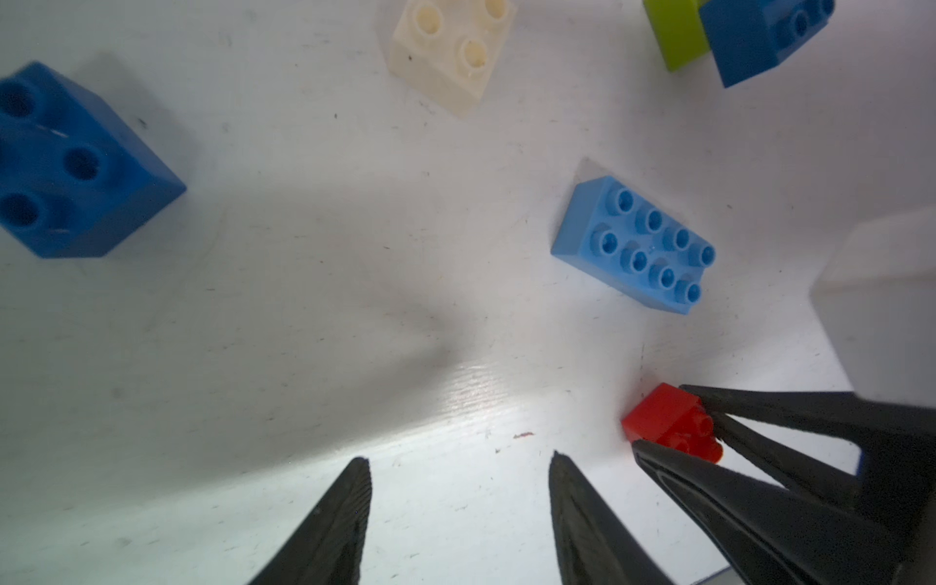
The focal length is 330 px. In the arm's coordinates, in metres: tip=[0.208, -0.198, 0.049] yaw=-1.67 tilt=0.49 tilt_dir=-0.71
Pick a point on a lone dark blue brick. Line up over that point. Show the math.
Lone dark blue brick: pixel (76, 168)
Spot straight below the gripper: (435, 414)
Gap right in the image ≈ -0.093 m
Gap up in the image ≈ 0.080 m
Image right, in the arm's axes = (cos(yaw), sin(yaw)) = (cos(-1.67), sin(-1.67)) = (-0.099, -0.995)
Image up, in the arm's axes = (-sin(yaw), cos(yaw)) = (0.995, -0.099)
Move = gap right × image right + gap up × image up = -0.093 × (-0.099, -0.995) + 0.080 × (0.995, -0.099) = (0.089, 0.085) m
Goal = tip + move = (0.208, -0.198) + (0.089, 0.085) = (0.297, -0.113) m
Distance to move = √(0.089² + 0.085²) = 0.123 m
Lined up before moving (within 0.02 m)? 0.123 ≥ 0.02, so no
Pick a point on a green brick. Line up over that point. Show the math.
Green brick: pixel (673, 36)
Spot straight below the gripper: (435, 414)
Gap right in the image ≈ 0.102 m
Gap up in the image ≈ 0.148 m
Image right, in the arm's axes = (cos(yaw), sin(yaw)) = (cos(-1.67), sin(-1.67)) = (-0.099, -0.995)
Image up, in the arm's axes = (-sin(yaw), cos(yaw)) = (0.995, -0.099)
Move = gap right × image right + gap up × image up = 0.102 × (-0.099, -0.995) + 0.148 × (0.995, -0.099) = (0.137, -0.116) m
Goal = tip + move = (0.208, -0.198) + (0.137, -0.116) = (0.345, -0.314) m
Distance to move = √(0.137² + (-0.116)²) = 0.180 m
Lined up before moving (within 0.02 m)? 0.180 ≥ 0.02, so no
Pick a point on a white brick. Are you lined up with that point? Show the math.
White brick: pixel (450, 51)
Spot straight below the gripper: (435, 414)
Gap right in the image ≈ 0.001 m
Gap up in the image ≈ 0.120 m
Image right, in the arm's axes = (cos(yaw), sin(yaw)) = (cos(-1.67), sin(-1.67)) = (-0.099, -0.995)
Image up, in the arm's axes = (-sin(yaw), cos(yaw)) = (0.995, -0.099)
Move = gap right × image right + gap up × image up = 0.001 × (-0.099, -0.995) + 0.120 × (0.995, -0.099) = (0.119, -0.013) m
Goal = tip + move = (0.208, -0.198) + (0.119, -0.013) = (0.327, -0.211) m
Distance to move = √(0.119² + (-0.013)²) = 0.120 m
Lined up (within 0.02 m)? 0.120 ≥ 0.02, so no
